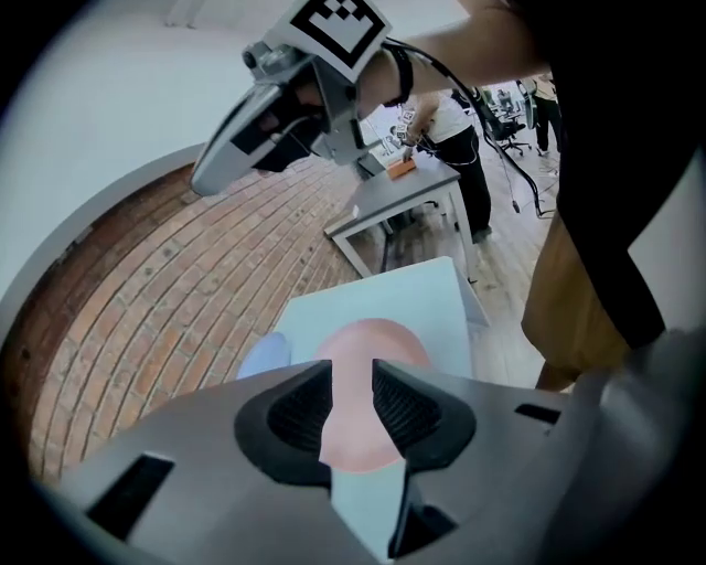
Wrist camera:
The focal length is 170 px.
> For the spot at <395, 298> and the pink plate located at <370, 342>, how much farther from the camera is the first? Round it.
approx. 0.05 meters
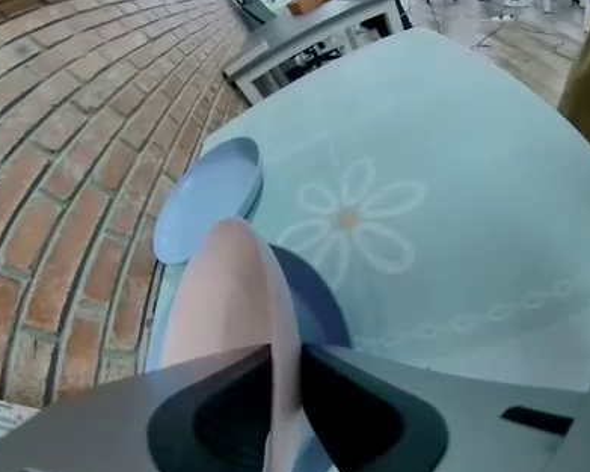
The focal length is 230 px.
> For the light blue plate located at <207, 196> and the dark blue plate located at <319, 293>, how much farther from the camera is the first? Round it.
approx. 0.20 meters
